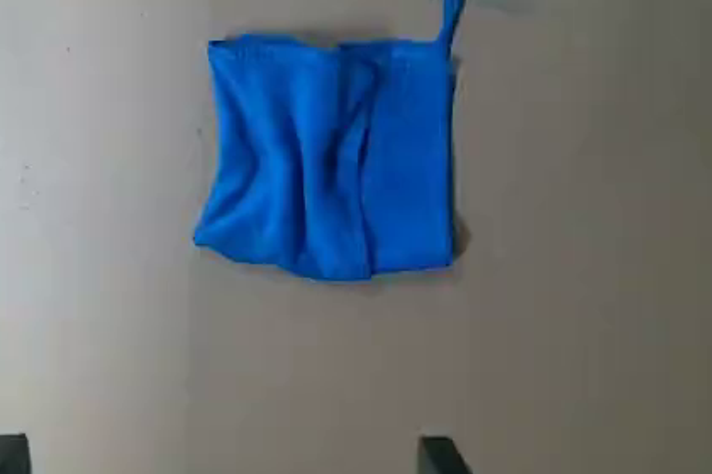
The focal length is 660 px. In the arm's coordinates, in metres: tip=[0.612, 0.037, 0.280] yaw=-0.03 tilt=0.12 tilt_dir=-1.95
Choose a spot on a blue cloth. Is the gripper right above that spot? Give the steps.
Blue cloth: pixel (333, 183)
Spot straight below the gripper: (269, 205)
Gap right in the image ≈ 0.040 m
Gap up in the image ≈ 0.014 m
Image right, in the arm's axes = (cos(yaw), sin(yaw)) = (cos(-0.03), sin(-0.03)) = (1.000, -0.030)
Image up, in the arm's axes = (-sin(yaw), cos(yaw)) = (0.030, 1.000)
Move = gap right × image right + gap up × image up = 0.040 × (1.000, -0.030) + 0.014 × (0.030, 1.000) = (0.040, 0.013) m
Goal = tip + move = (0.612, 0.037) + (0.040, 0.013) = (0.652, 0.050) m
Length of the move = √(0.040² + 0.013²) = 0.042 m
Lined up (within 0.02 m)? 0.042 ≥ 0.02, so no
